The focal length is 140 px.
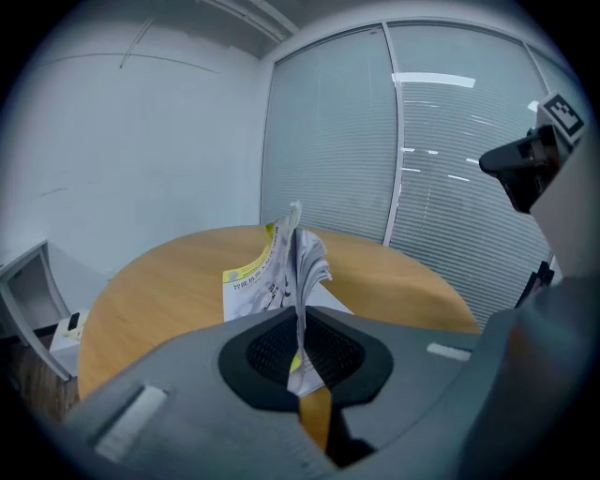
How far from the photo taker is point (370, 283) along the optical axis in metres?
0.33

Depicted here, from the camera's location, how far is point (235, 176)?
117.3 centimetres

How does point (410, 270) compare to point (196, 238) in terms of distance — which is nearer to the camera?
point (410, 270)

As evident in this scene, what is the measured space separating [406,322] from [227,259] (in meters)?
0.46

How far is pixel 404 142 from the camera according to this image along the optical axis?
544 mm

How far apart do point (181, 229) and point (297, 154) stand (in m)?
1.13

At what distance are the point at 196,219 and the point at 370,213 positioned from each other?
1342 mm

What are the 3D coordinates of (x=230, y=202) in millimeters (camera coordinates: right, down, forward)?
(-637, -345, 1205)

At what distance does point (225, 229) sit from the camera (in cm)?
70.7

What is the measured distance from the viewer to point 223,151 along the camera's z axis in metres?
1.05

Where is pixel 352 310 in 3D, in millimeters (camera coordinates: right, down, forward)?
(98, 133, 238)

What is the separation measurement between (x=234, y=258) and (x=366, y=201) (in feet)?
2.37

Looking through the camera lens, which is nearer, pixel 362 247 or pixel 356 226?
pixel 362 247

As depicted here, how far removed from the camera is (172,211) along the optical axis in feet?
3.02

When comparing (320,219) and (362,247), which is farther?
(320,219)

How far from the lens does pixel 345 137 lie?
2.391 feet

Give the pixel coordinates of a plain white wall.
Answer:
[141,169]

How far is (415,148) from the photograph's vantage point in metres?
0.52
